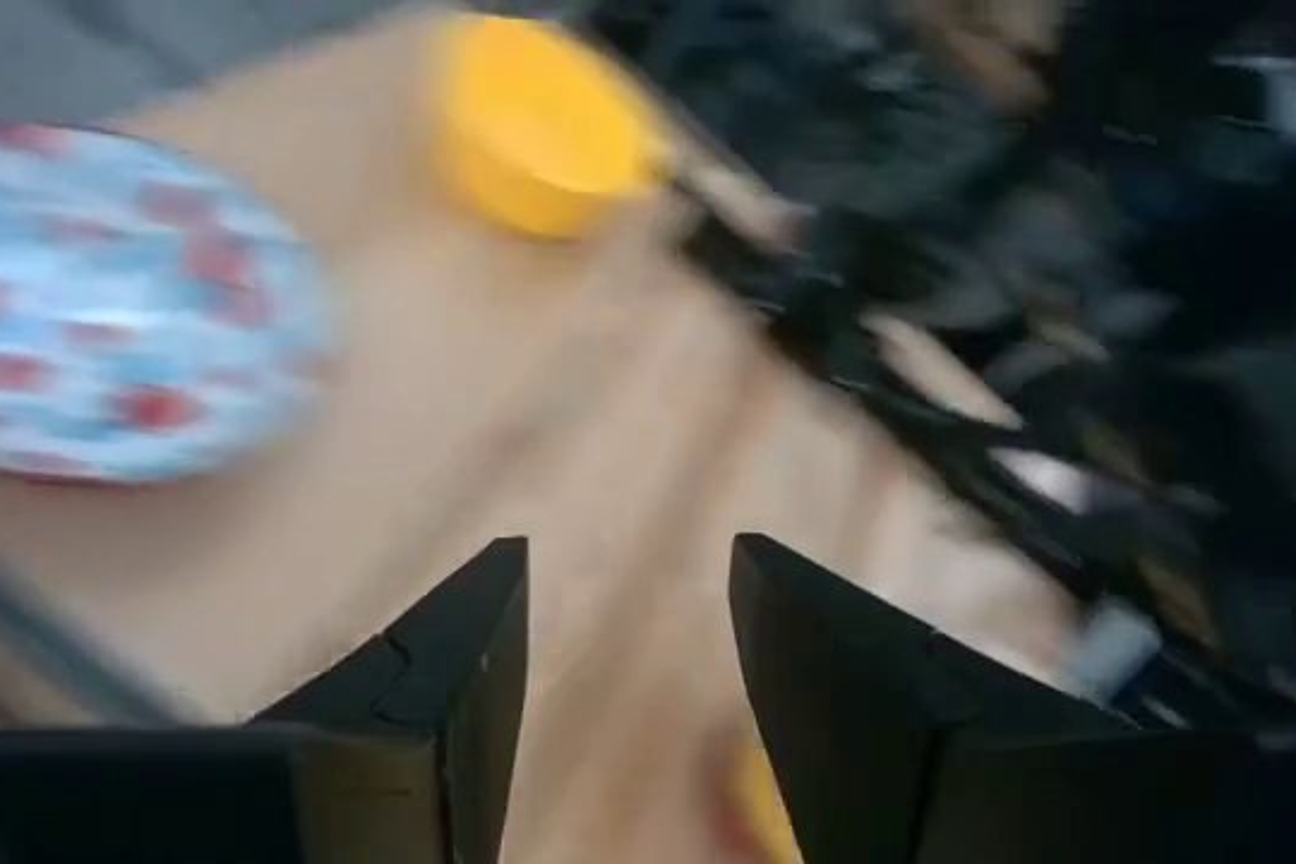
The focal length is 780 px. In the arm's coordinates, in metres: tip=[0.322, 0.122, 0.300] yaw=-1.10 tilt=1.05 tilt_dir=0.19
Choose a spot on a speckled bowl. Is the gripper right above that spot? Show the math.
Speckled bowl: pixel (58, 303)
Spot straight below the gripper: (365, 807)
Error right in the picture ≈ -0.127 m
Error up in the picture ≈ 0.138 m
Picture right, in the arm's axes = (cos(yaw), sin(yaw)) = (cos(-1.10), sin(-1.10)) = (0.454, -0.891)
Picture up, in the arm's axes = (-sin(yaw), cos(yaw)) = (0.891, 0.454)
Move = error right × picture right + error up × picture up = -0.127 × (0.454, -0.891) + 0.138 × (0.891, 0.454) = (0.065, 0.176) m
New position = tip + move = (0.322, 0.122) + (0.065, 0.176) = (0.387, 0.298) m
Length of the move = √(0.065² + 0.176²) = 0.188 m
Lined up (within 0.02 m)? 0.188 ≥ 0.02, so no
